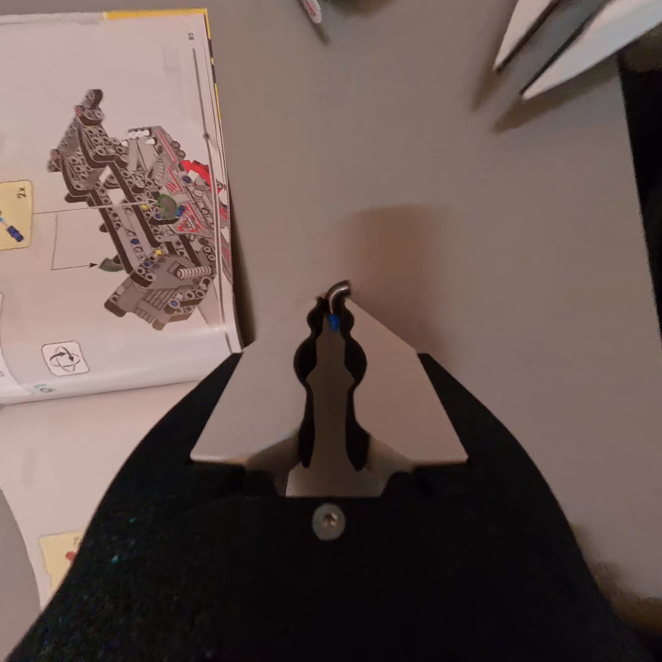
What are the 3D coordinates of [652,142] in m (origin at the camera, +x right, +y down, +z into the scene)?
(0.194, -0.113, 0.167)

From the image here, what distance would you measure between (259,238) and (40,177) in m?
0.112

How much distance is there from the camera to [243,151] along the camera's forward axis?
14.8 centimetres

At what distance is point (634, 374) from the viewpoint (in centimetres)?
16.7

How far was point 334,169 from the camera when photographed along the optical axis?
0.499 feet

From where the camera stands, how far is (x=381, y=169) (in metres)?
0.154

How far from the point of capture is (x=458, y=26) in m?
0.152

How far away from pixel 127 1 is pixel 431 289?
0.709 feet

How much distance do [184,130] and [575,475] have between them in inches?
11.62

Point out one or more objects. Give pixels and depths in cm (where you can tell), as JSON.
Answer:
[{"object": "grey table", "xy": [465, 214], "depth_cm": 15.7}, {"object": "blue pin", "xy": [333, 322]}, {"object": "open instruction booklet", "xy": [107, 214], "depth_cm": 14.0}]

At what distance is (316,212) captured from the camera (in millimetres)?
153

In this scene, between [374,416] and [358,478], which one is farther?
[358,478]

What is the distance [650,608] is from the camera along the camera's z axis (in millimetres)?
172

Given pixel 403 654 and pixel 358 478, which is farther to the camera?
pixel 358 478

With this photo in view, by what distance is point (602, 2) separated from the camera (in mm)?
156

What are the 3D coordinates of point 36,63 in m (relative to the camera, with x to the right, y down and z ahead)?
(-0.148, -0.134, 0.140)

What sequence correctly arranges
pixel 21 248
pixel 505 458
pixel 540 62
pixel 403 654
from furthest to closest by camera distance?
pixel 540 62
pixel 21 248
pixel 505 458
pixel 403 654

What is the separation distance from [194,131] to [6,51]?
9.7 cm
